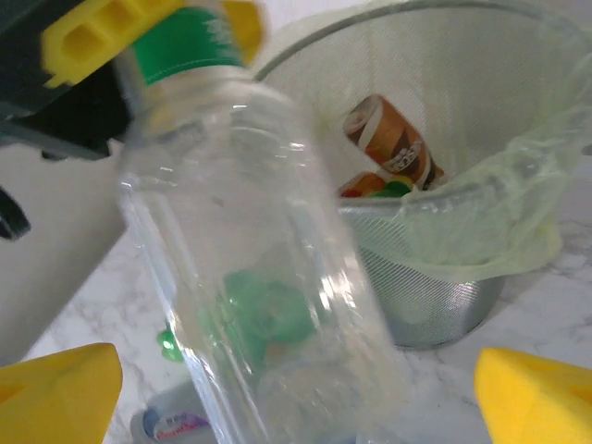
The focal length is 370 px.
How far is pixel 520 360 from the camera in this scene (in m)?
0.081

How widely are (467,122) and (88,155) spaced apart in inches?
14.77

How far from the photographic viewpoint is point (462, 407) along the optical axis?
1.215 feet

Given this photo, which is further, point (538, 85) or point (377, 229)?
point (538, 85)

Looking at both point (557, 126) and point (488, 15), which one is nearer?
point (557, 126)

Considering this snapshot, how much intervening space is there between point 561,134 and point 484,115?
198 millimetres

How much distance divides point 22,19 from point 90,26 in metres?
0.014

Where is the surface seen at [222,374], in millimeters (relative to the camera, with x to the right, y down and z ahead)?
(-18, 37, 89)

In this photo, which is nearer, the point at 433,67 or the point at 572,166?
the point at 572,166

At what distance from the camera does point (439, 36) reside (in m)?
0.347

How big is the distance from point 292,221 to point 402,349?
37.8 centimetres

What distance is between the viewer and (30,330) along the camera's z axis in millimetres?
642

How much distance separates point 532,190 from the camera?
19.0cm

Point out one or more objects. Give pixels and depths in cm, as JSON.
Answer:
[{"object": "brown-labelled bottle", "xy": [393, 144], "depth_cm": 39.3}, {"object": "bin", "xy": [444, 296], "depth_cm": 30.5}]

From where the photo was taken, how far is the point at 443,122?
1.346ft

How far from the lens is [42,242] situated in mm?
637

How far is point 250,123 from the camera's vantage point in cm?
9.4

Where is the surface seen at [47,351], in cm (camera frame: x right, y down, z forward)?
(-39.6, 20.1, 57.5)
